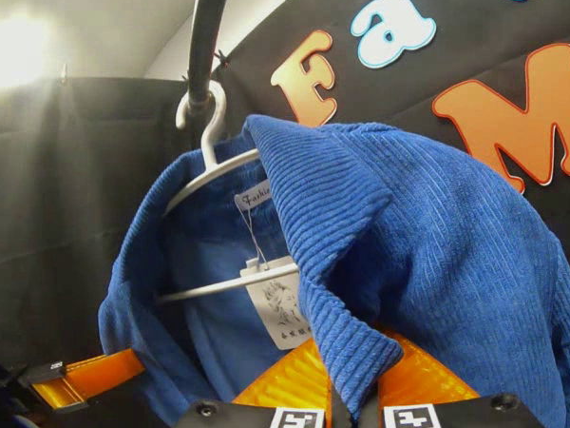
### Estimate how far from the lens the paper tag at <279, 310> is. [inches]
Somewhere near 9.4 in.

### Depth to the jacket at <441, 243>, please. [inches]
Estimated at 5.4 in.

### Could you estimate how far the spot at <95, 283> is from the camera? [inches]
It's about 30.6 in away.

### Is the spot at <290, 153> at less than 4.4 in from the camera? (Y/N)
N

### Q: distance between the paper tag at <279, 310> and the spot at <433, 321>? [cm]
roughly 13.5 cm

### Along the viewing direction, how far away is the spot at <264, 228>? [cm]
Somewhere near 24.7 cm.

